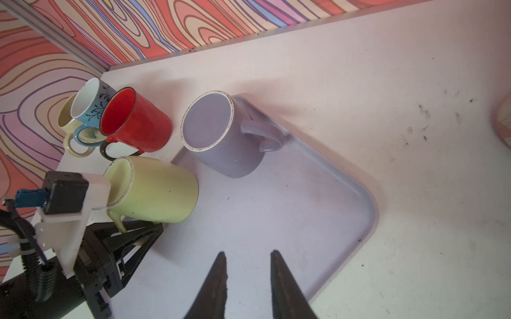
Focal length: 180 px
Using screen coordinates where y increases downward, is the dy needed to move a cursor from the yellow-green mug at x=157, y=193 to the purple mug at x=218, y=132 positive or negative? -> Negative.
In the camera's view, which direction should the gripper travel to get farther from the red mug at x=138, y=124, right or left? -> Right.
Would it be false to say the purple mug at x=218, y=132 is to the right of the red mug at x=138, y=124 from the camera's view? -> No.
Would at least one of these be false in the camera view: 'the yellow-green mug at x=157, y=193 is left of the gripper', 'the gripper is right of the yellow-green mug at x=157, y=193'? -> No.
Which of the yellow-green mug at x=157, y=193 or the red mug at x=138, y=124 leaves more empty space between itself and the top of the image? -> The yellow-green mug.
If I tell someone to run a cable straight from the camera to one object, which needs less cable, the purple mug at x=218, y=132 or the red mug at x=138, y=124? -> The purple mug.
